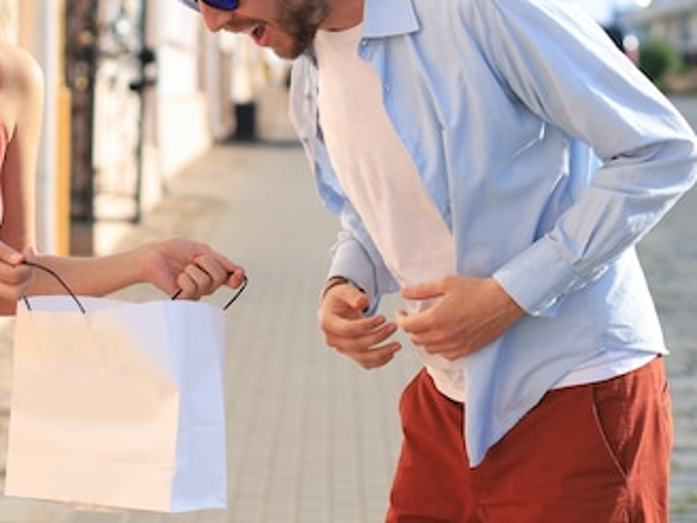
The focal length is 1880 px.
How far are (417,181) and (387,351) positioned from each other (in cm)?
37

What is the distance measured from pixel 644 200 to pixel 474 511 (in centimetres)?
62

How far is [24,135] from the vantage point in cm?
317

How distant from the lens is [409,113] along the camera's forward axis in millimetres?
2886

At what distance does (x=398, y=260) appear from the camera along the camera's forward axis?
9.90ft

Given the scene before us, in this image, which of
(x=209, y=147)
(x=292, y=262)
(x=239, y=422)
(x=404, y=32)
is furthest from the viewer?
(x=209, y=147)

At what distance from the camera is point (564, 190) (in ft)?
9.70

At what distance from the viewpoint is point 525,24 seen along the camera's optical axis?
9.14 feet

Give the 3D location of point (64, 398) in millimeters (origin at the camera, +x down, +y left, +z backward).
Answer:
(215, 443, -2921)

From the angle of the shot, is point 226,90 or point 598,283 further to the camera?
point 226,90

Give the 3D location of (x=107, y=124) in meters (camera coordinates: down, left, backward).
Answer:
(-1.36, 2.40, -18.58)

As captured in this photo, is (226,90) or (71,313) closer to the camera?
(71,313)

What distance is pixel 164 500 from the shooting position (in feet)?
9.43

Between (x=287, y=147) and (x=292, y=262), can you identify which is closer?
(x=292, y=262)

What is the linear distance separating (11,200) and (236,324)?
921 cm

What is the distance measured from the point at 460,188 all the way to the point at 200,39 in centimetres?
2849

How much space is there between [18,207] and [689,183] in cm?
113

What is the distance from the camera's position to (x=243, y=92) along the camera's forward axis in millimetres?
46479

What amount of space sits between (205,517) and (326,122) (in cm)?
432

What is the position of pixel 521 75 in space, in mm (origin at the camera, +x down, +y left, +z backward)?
(-277, -257, -2809)

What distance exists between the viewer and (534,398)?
2916mm

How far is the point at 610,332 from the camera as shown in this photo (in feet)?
9.64

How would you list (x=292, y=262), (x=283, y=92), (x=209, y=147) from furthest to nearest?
(x=283, y=92)
(x=209, y=147)
(x=292, y=262)
